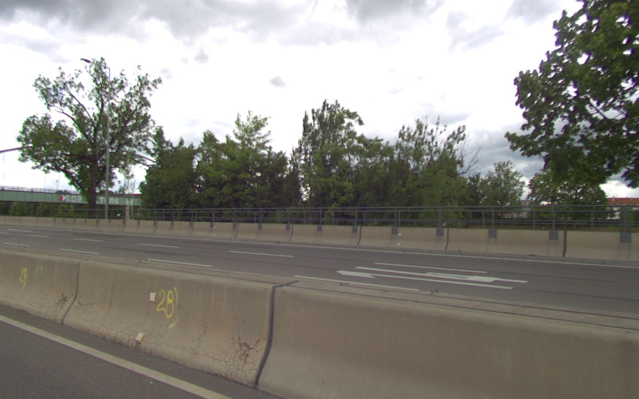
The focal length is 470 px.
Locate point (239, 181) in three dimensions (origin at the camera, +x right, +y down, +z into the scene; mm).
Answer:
(-5404, -1220, 31090)

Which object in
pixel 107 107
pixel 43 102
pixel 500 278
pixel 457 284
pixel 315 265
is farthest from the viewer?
pixel 107 107

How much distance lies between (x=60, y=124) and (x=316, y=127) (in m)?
31.3

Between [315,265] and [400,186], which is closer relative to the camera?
[315,265]

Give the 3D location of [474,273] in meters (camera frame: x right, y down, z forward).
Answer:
(3.61, 1.68, 11.13)

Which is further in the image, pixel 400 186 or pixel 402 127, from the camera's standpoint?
pixel 402 127

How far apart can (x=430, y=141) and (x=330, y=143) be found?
6018mm

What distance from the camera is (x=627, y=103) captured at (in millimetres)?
19993

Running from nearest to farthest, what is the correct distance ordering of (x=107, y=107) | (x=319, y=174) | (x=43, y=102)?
1. (x=319, y=174)
2. (x=43, y=102)
3. (x=107, y=107)

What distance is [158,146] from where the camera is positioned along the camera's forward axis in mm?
32518

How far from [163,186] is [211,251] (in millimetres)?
16139

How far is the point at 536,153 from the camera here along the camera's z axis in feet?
66.7

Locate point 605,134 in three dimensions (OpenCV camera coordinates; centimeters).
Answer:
(1174, -263, 1999)

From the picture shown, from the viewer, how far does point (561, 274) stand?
35.9ft

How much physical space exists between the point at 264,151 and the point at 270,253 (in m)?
16.8

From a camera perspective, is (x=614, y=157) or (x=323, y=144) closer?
(x=614, y=157)

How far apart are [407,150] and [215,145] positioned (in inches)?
563

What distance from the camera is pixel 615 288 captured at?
892 centimetres

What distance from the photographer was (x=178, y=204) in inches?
1242

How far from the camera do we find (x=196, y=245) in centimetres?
1996

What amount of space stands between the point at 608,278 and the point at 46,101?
47957mm

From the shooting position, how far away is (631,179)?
2076 centimetres

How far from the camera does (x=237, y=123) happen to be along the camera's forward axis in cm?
2941
